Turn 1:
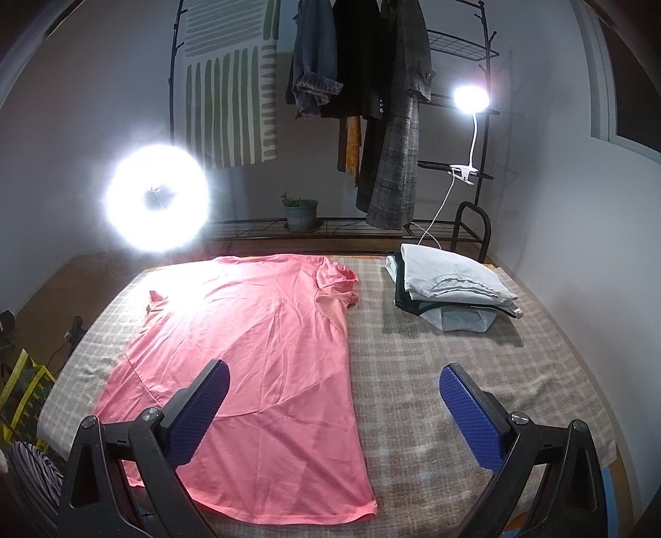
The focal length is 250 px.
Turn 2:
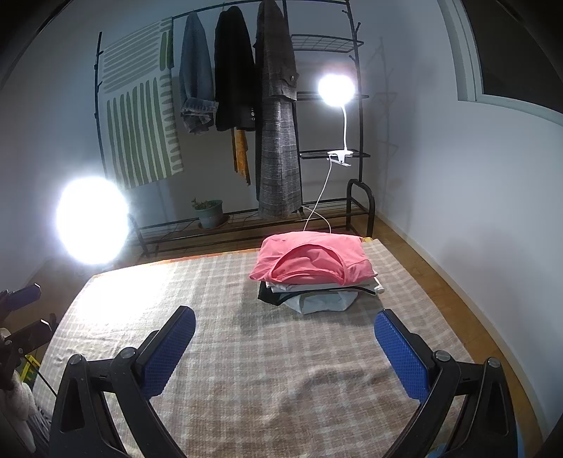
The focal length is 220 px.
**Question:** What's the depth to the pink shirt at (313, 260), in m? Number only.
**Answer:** 0.516

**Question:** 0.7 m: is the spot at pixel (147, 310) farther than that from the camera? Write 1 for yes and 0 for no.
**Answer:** 0

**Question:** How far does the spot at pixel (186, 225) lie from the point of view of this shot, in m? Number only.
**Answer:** 1.212

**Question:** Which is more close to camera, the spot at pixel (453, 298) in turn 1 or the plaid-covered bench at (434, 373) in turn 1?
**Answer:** plaid-covered bench at (434, 373) in turn 1

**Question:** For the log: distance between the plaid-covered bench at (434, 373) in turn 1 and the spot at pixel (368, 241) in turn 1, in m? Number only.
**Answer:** 0.861

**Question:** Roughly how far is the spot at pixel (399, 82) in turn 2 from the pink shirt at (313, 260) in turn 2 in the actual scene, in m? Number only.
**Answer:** 1.316

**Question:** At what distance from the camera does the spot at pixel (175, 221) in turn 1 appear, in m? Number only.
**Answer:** 0.689

